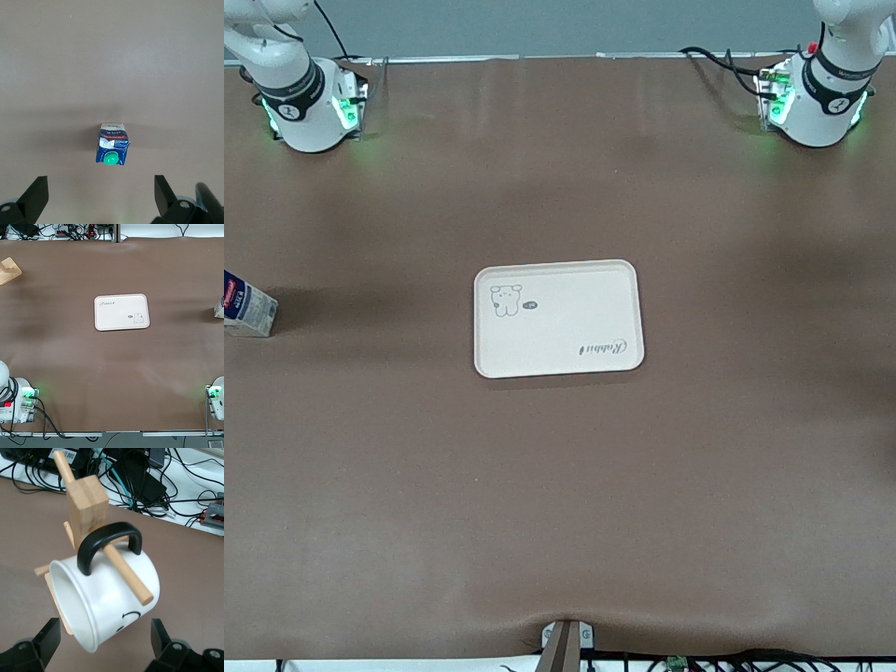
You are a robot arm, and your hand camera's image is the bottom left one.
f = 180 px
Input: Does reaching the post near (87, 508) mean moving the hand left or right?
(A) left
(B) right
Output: A
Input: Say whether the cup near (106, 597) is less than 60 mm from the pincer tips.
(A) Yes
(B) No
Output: A
